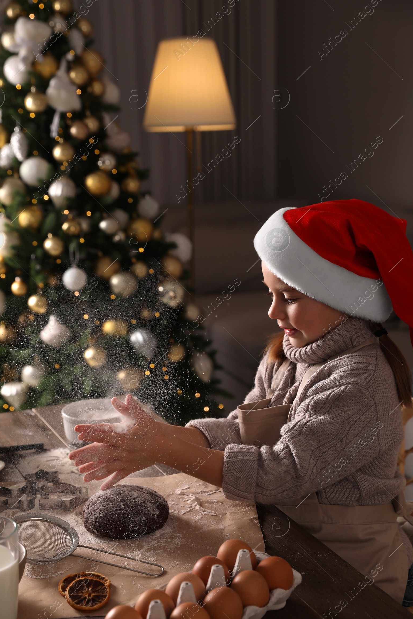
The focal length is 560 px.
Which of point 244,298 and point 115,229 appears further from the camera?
point 244,298

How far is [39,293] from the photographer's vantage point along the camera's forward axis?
2035 millimetres

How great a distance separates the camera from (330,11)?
295 centimetres

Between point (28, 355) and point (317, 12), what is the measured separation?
2374 mm

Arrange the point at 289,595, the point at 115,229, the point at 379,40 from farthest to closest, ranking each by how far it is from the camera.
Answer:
1. the point at 379,40
2. the point at 115,229
3. the point at 289,595

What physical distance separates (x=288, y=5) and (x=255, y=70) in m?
0.39

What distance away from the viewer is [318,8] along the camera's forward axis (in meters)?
3.02

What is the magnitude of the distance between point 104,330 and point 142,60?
6.12 feet

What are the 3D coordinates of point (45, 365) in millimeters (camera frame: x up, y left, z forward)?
(-202, 577, 1999)

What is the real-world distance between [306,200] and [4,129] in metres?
1.93

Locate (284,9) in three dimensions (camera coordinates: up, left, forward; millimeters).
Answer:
(1788, -467, 3327)

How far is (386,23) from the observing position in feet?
8.64

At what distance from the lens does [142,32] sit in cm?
309

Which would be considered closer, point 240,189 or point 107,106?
point 107,106

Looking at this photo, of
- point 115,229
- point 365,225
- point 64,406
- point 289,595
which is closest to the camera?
point 289,595

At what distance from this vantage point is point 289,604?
61 centimetres

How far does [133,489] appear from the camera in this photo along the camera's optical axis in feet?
2.68

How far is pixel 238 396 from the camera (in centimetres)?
304

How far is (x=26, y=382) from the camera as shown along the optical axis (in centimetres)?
195

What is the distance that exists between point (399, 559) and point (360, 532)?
10 cm

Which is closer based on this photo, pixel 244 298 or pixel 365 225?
pixel 365 225

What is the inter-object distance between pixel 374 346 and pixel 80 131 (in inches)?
54.4

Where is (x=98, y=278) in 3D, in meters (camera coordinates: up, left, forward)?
(0.11, 0.40, 2.05)
